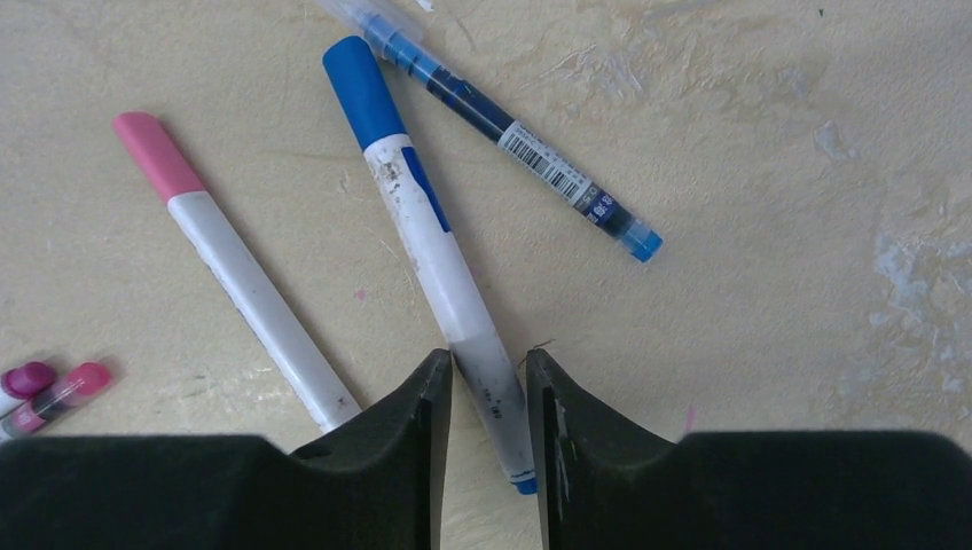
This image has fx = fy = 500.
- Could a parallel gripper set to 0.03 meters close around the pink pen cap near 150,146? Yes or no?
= Yes.
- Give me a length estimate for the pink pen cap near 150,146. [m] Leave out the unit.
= 0.030
